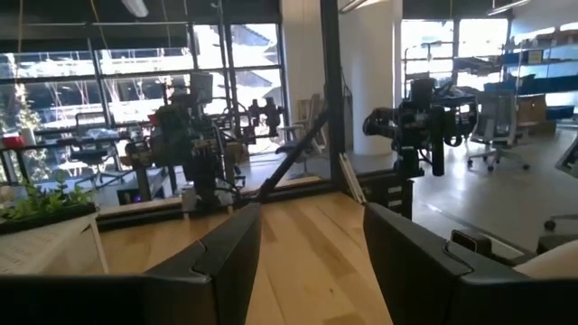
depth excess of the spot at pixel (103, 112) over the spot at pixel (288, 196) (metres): 3.22
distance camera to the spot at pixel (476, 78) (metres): 4.35
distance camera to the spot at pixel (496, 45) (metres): 4.50
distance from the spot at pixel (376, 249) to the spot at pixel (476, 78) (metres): 5.24
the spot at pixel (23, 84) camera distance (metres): 3.74
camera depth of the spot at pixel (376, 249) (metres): 0.09
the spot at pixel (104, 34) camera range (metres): 3.88
